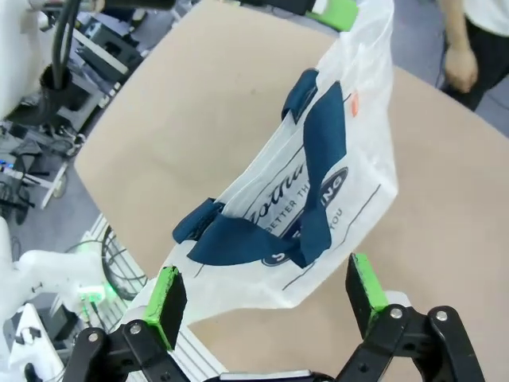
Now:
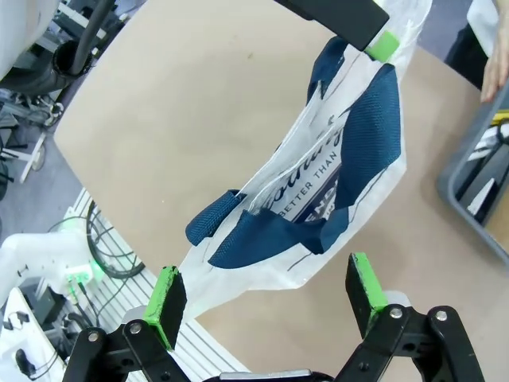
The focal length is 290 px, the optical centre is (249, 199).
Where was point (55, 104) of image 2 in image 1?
[77, 135]
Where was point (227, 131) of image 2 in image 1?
[231, 162]
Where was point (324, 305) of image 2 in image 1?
[319, 326]
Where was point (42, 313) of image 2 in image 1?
[54, 330]
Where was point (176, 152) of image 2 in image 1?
[185, 181]
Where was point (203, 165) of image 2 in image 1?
[208, 192]
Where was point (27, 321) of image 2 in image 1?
[39, 336]
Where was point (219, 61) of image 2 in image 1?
[226, 97]
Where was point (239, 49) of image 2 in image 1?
[244, 86]
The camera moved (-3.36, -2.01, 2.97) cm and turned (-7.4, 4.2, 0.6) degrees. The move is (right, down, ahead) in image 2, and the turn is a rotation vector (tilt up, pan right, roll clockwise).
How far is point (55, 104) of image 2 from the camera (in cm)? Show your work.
Match in image 1: (77, 135)
Lens distortion: too large to triangulate
Depth by eye ≈ 172.3 cm
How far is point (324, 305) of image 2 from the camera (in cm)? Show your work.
Match in image 1: (319, 326)
Lens distortion: too large to triangulate
Depth by eye ≈ 39.3 cm
